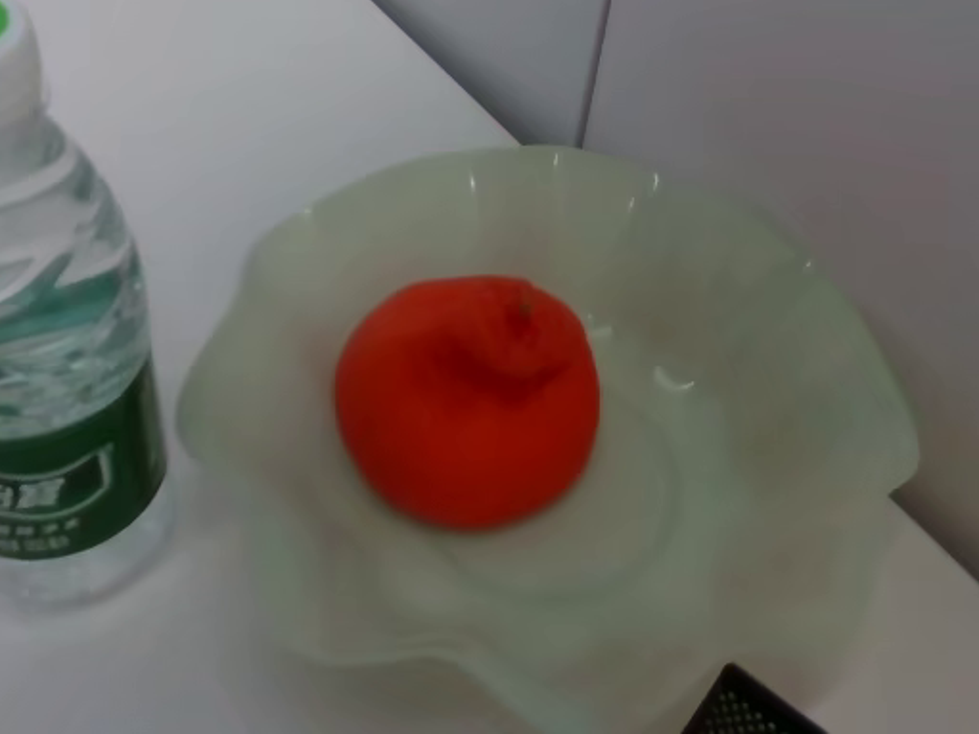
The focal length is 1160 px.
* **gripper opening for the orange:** 0.084 metres.
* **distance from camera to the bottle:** 0.265 metres.
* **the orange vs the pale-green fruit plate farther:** The pale-green fruit plate.
